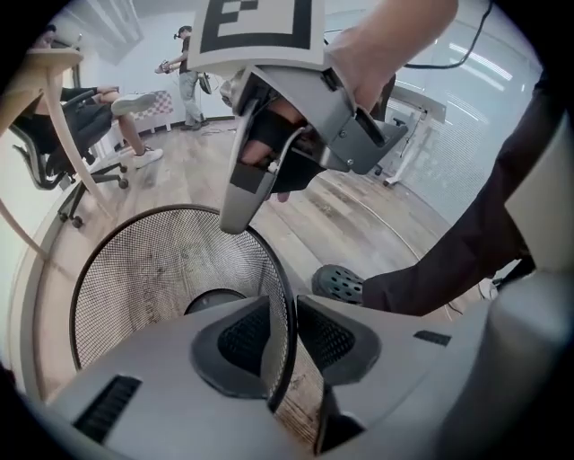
### By what amount is the point at (385, 252) deeper than the point at (332, 149)?
16.7 inches

### By what amount is the point at (207, 149) deeper than the point at (374, 216)?
13.2 inches

### By what amount is the point at (363, 202) deeper than the point at (368, 236)?
7.7 inches

### how far away is the point at (373, 151) from the point at (385, 252)
23.0 inches

### what is distance of the point at (373, 151) to the camera
3.4 inches

